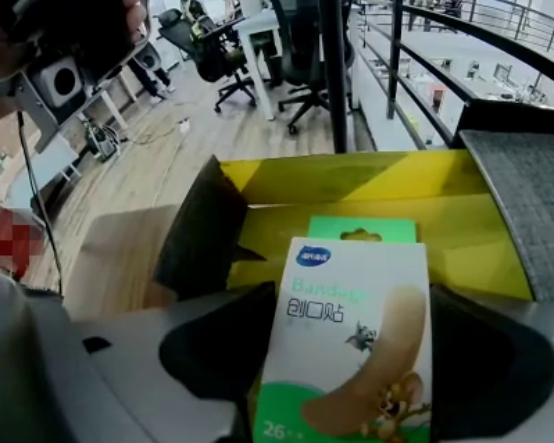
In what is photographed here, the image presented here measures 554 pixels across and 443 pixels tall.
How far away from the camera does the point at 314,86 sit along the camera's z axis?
1000 millimetres

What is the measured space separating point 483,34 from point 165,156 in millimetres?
1843

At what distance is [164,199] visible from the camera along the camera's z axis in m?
1.288

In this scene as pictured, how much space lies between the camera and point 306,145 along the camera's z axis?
3.974 ft

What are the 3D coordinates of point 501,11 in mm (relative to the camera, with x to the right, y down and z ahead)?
(4267, -4302, 1295)

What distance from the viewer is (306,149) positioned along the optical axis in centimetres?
119.2

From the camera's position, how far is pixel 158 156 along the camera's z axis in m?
1.564

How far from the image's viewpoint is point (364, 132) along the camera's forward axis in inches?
43.19

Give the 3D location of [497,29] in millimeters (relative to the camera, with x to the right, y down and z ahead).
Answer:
(4212, -3899, 1574)

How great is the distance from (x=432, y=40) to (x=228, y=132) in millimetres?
4043

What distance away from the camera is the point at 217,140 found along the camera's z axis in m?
1.475

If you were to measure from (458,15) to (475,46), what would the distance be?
78.1 cm

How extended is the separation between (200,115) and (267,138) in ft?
2.730

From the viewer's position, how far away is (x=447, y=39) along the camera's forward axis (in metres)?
2.133

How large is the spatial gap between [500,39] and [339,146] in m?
0.492

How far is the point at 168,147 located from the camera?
5.241 ft

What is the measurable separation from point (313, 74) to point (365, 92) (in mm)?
550

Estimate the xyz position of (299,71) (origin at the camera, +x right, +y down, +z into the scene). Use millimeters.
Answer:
(73, -777, 939)
